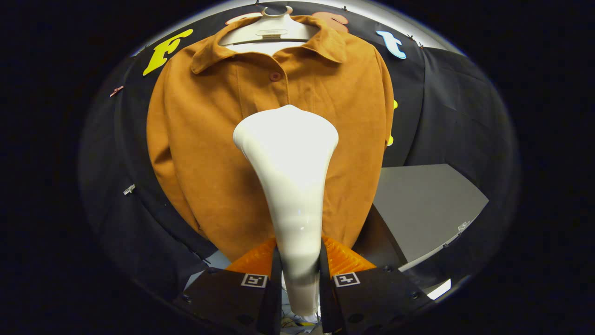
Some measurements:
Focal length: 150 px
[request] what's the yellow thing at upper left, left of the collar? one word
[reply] Letter
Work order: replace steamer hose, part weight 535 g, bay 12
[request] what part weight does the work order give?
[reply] 535 g
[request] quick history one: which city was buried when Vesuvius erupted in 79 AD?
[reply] Pompeii was buried by the eruption, along with nearby towns like Herculaneum.
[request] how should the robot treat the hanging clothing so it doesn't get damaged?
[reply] Move slowly near it and avoid snagging the fabric or pulling it off the hanger.
[request] Tell me how far it is between the brown shirt at (209, 153) and the white garment steamer at (288, 158).
[reply] Roughly 13.8 cm
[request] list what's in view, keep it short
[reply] button-up garment on a hanger, smooth white tool, gripper fingers with markers, colored letters, dark cloth
